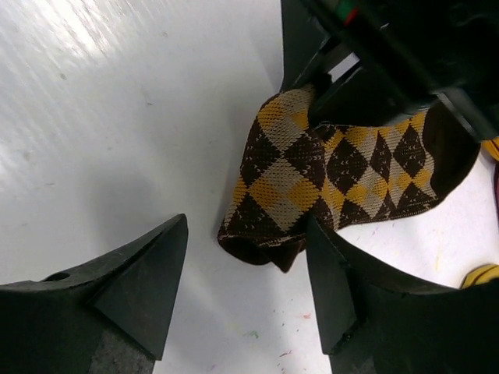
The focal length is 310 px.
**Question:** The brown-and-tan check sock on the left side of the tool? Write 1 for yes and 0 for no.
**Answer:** 0

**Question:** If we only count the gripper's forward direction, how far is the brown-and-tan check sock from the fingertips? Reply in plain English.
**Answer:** The brown-and-tan check sock lies ahead of the gripper tips, along the gripper axis, by 1.7 inches.

